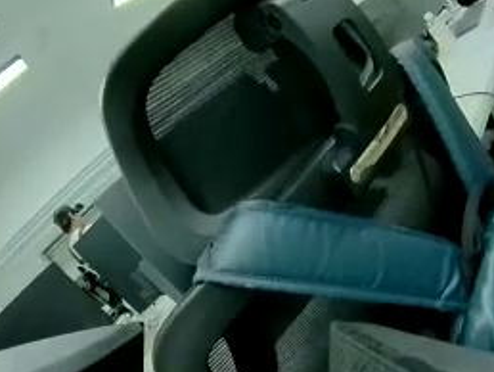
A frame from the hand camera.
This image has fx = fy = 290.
The distance from the camera to the blue padding at [270, 244] is 18.8 cm.
From the image, the width of the blue padding at [270, 244] is estimated at 5.7 cm.
